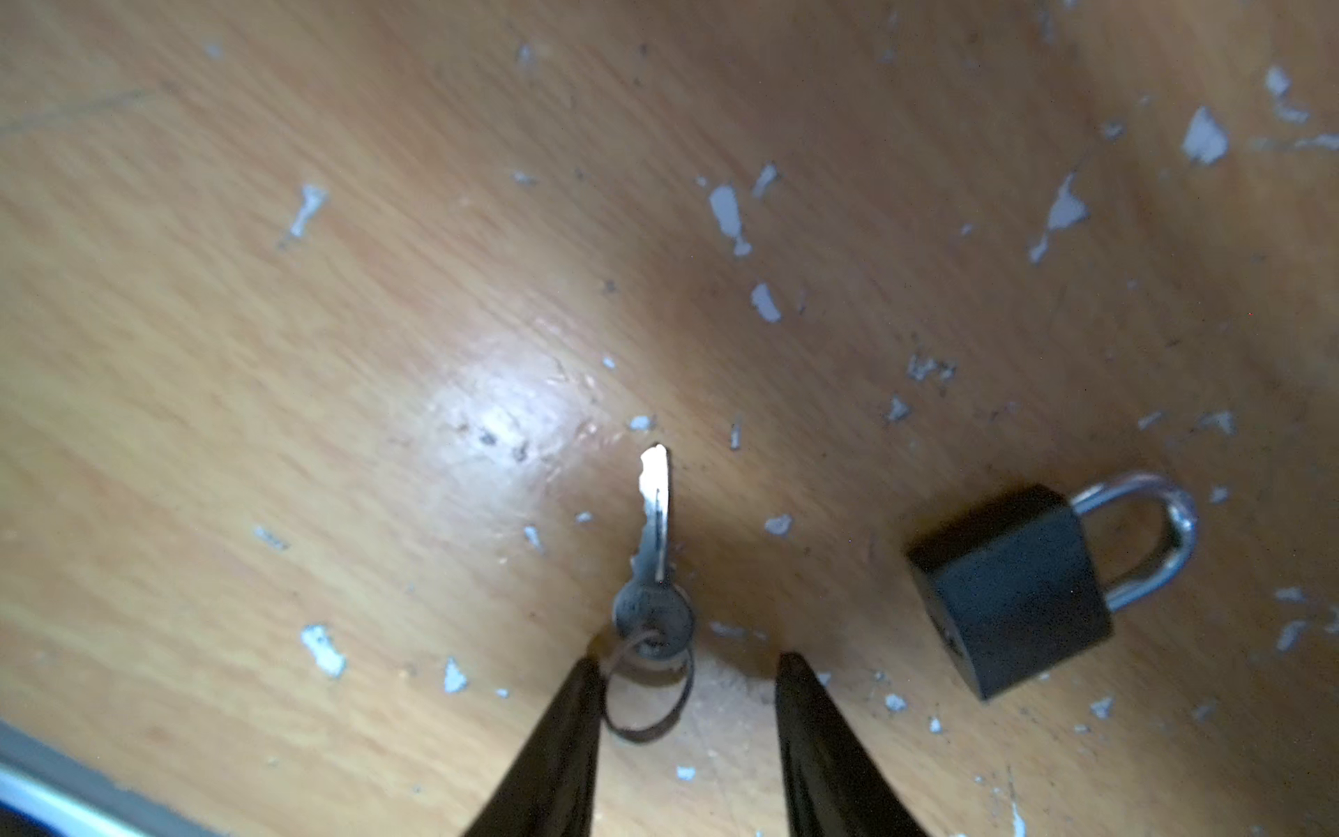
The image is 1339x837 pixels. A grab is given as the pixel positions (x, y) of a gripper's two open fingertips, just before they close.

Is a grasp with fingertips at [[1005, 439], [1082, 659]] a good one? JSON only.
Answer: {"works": true}

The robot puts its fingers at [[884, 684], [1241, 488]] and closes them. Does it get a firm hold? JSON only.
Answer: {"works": true}

